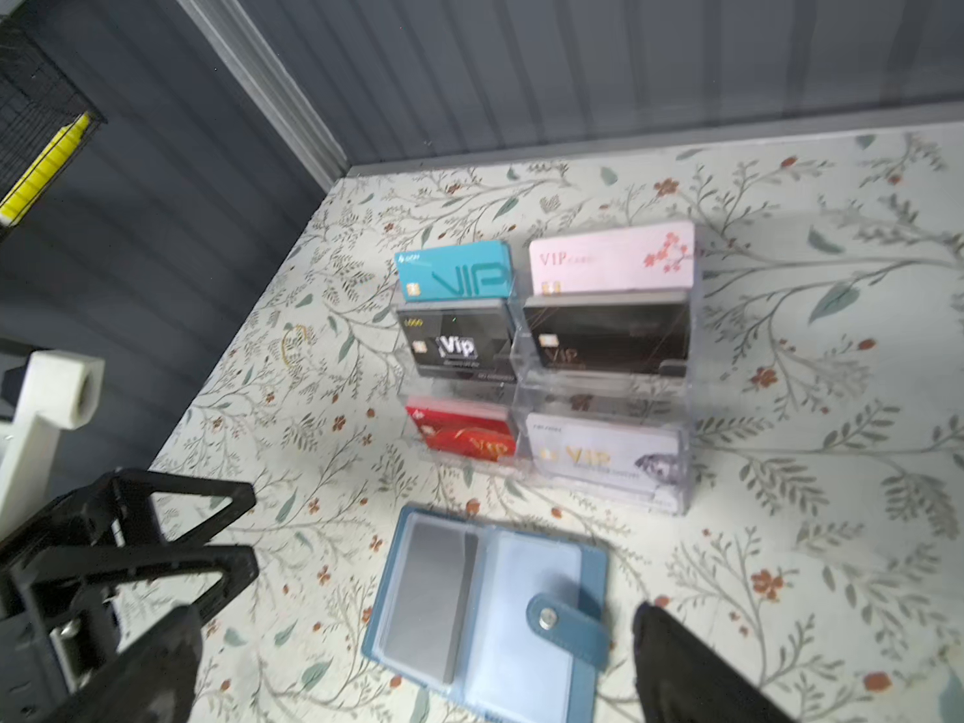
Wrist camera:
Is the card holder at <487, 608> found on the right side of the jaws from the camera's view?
yes
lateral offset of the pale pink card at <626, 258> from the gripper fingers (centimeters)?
It comes to 11.5 centimeters right.
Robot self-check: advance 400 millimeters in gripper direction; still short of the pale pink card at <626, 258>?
no
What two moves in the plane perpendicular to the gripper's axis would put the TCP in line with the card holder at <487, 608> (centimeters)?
It's 4.6 centimeters right and 16.0 centimeters down in the gripper's frame.
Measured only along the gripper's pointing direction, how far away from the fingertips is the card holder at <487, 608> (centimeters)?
Something like 12.7 centimeters.
